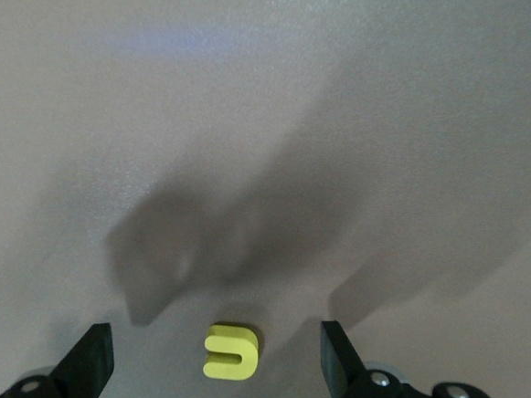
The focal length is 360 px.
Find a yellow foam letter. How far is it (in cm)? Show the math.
Pixel: (231, 352)
Endpoints: (229, 380), (234, 325)
Size in pixels = √((234 - 229)² + (380 - 325)²) = 55 px
Real size ≈ 2.6 cm
Depth = focal length · real size / size in pixels = 360 · 2.6 / 55 = 17.0 cm
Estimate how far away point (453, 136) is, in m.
0.13
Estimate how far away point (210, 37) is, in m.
0.13
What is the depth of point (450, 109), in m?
0.13
